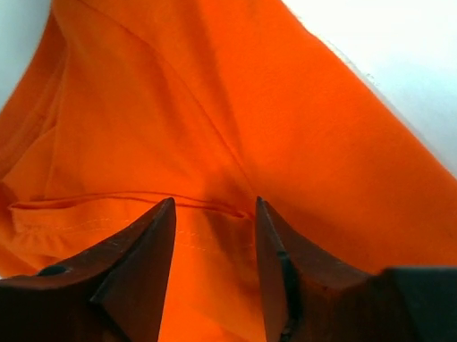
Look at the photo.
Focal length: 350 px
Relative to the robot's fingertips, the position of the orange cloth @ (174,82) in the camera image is higher.
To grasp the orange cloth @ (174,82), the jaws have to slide left.
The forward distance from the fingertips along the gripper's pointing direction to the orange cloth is 5.5 centimetres.
